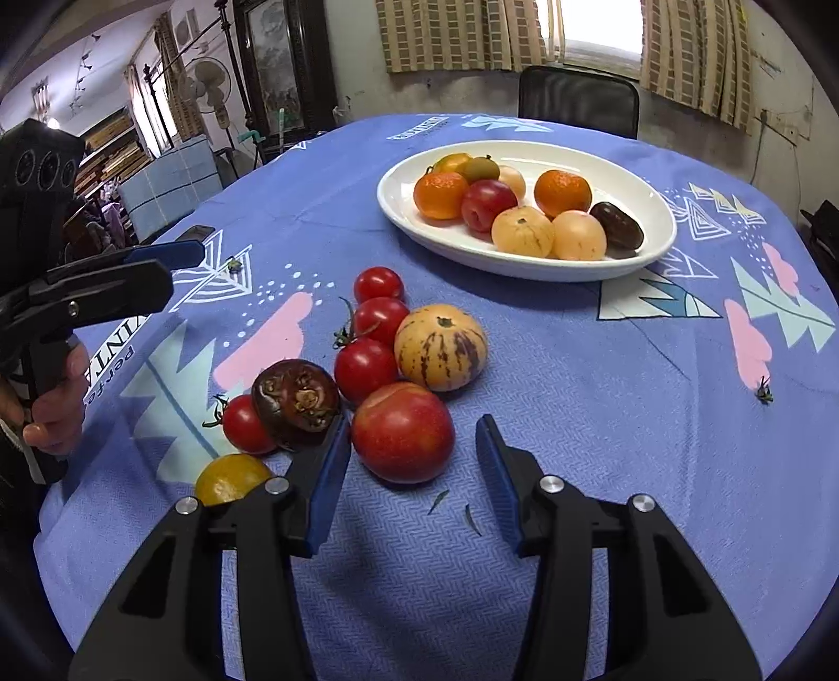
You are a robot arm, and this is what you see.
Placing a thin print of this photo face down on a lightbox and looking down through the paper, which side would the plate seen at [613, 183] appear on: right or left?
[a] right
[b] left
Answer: b
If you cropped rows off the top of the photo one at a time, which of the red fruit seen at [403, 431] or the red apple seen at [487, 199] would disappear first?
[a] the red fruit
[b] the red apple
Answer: b
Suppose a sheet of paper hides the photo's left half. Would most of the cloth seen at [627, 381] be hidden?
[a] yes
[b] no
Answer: b
